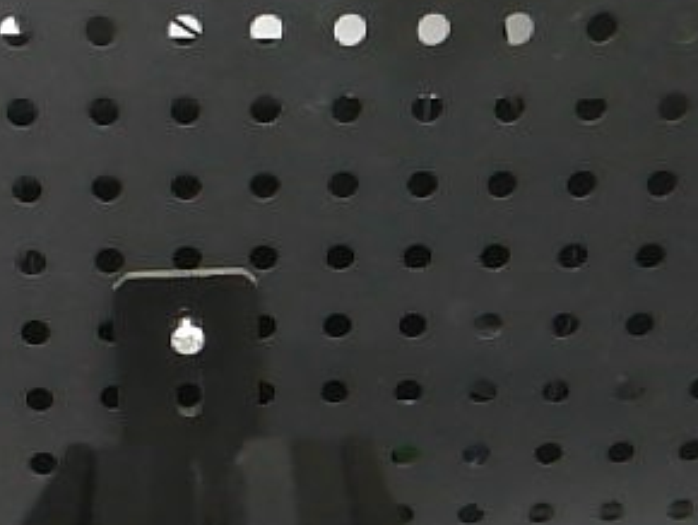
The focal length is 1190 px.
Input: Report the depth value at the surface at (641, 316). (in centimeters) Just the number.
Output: 26.2
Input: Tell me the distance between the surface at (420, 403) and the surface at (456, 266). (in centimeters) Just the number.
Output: 3.3
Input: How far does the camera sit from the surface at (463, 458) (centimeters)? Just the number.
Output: 26.9
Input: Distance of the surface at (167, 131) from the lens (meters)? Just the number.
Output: 0.229
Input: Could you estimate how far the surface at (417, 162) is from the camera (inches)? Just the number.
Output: 9.4
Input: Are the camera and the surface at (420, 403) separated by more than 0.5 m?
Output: no
